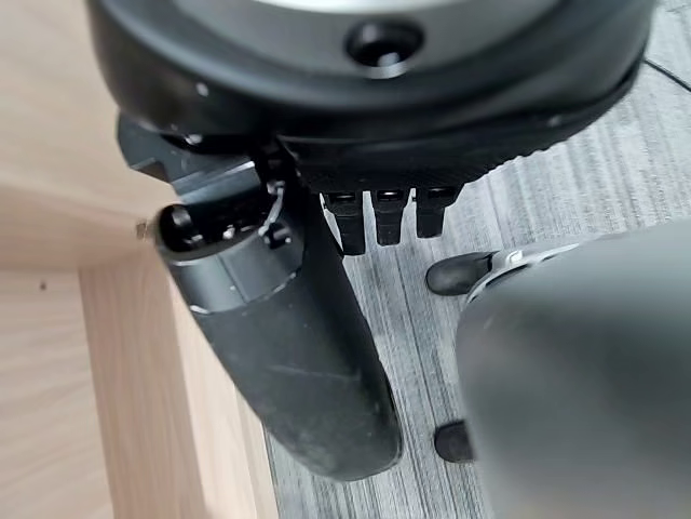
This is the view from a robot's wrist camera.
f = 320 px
Depth to the spot at pixel column 582, row 228, please. Measure in mm.
The camera is 532 mm from the spot at pixel column 582, row 228.
Depth to the spot at pixel column 648, row 456, please. Measure in mm.
The camera is 96 mm from the spot at pixel column 648, row 456.
Depth to the spot at pixel column 531, row 173, please. Measure in mm.
The camera is 557 mm from the spot at pixel column 531, row 173.
Depth to the spot at pixel column 333, row 237, please. Measure in mm.
The camera is 84 mm from the spot at pixel column 333, row 237.
